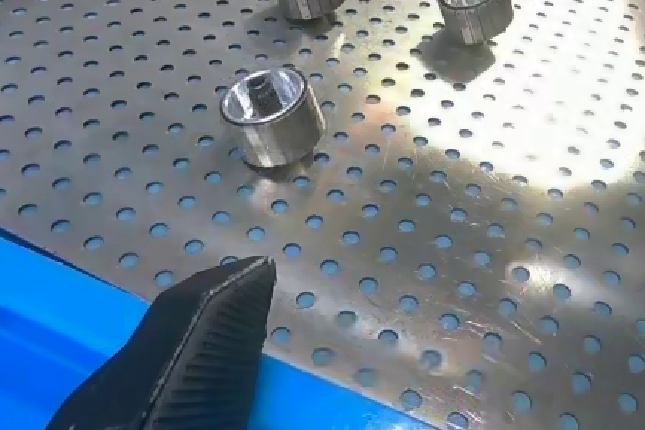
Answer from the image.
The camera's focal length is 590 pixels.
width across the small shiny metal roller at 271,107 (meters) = 0.033
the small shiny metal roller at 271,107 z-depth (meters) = 0.243
